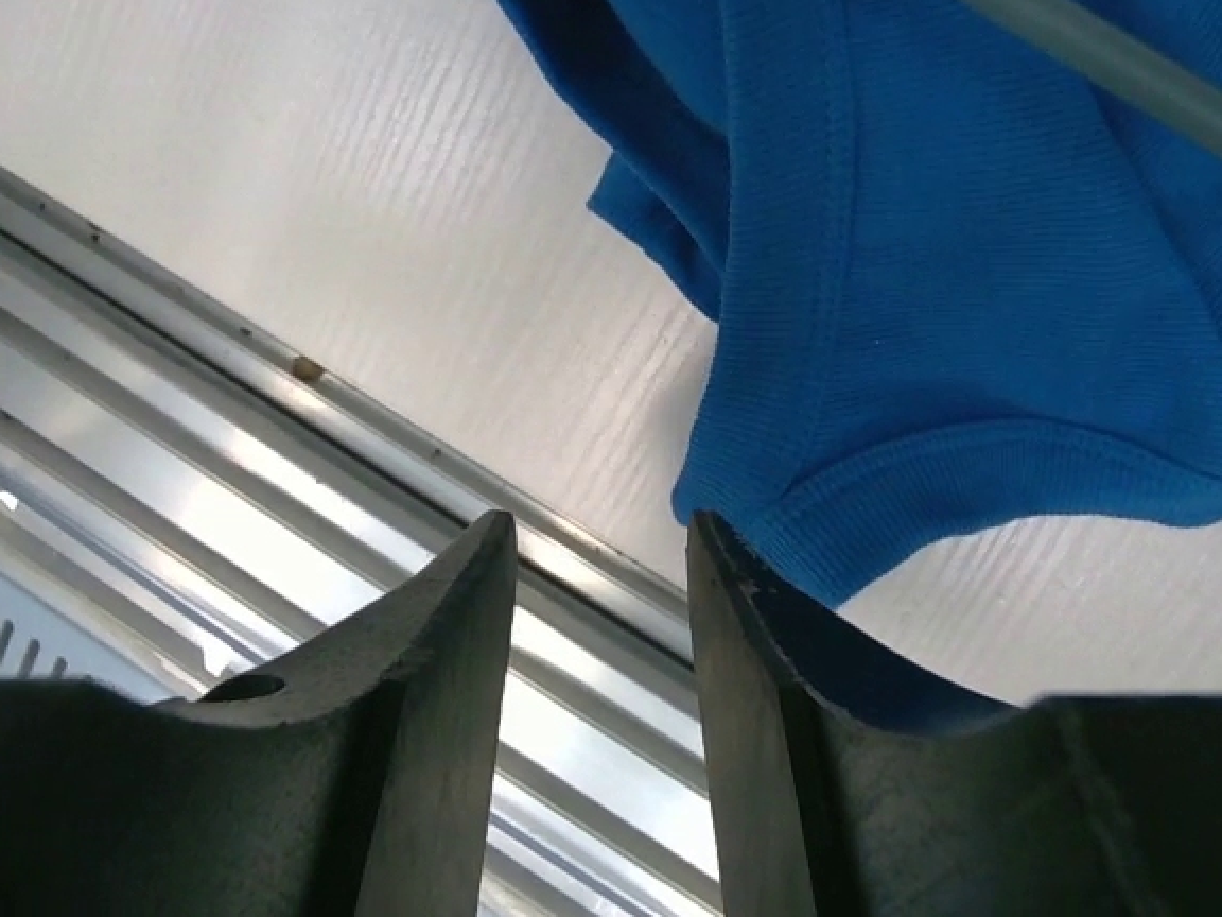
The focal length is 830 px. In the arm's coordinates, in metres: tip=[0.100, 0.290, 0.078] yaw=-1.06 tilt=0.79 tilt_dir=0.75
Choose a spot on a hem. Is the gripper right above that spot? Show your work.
Hem: at (923, 480)
Going straight down, the gripper lands at: (665, 463)
Offset right in the picture ≈ 0.061 m
Offset up in the picture ≈ 0.003 m
Picture right, in the arm's axes = (cos(yaw), sin(yaw)) = (cos(-1.06), sin(-1.06)) = (0.489, -0.872)
Picture up, in the arm's axes = (-sin(yaw), cos(yaw)) = (0.872, 0.489)
Move = offset right * picture right + offset up * picture up = 0.061 * (0.489, -0.872) + 0.003 * (0.872, 0.489) = (0.032, -0.052) m
Target = tip + move = (0.100, 0.290) + (0.032, -0.052) = (0.132, 0.238) m
Distance to move = sqrt(0.032^2 + (-0.052)^2) = 0.061 m
Lined up (within 0.02 m)? 0.061 >= 0.02, so no
